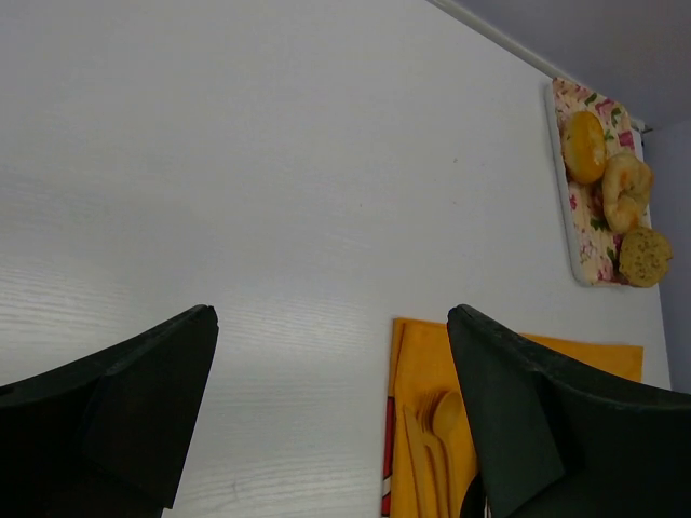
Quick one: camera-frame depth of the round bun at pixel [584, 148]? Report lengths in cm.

54.0 cm.

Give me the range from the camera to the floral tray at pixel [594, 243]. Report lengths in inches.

23.0 in.

